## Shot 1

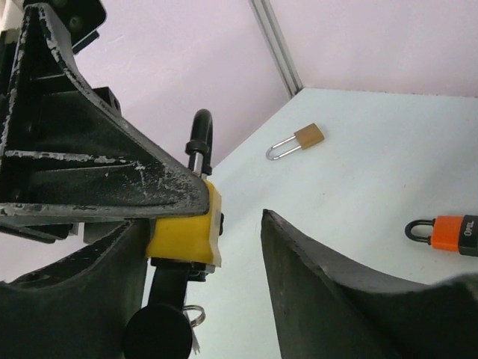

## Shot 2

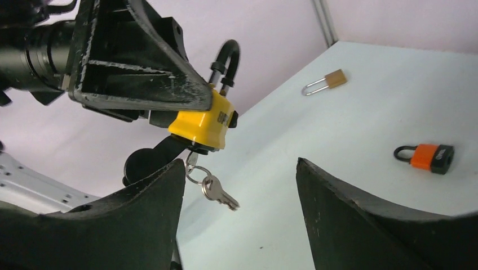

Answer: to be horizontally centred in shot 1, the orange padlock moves left.
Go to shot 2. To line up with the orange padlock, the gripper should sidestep right.
